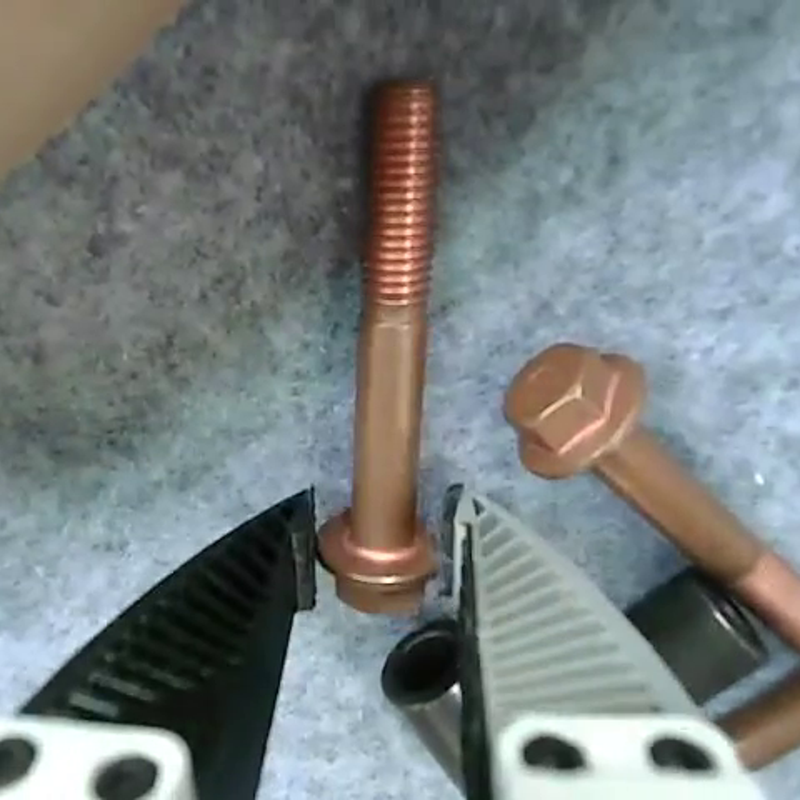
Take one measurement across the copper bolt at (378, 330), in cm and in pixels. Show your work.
Actual size ≈ 7.1 cm
Endpoints: (376, 612), (380, 87)
Size in the image = √((380 - 376)² + (612 - 87)²) = 525 px
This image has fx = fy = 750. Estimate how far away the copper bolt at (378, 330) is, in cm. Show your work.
Distance = focal length · actual size / size in the image = 750 · 7.1 / 525 = 10.1 cm
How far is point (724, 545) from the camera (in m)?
0.114
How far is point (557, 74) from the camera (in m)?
0.095
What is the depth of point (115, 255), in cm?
10.6
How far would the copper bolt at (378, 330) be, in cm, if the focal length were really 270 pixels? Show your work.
Distance = focal length · actual size / size in the image = 270 · 7.1 / 525 = 3.7 cm
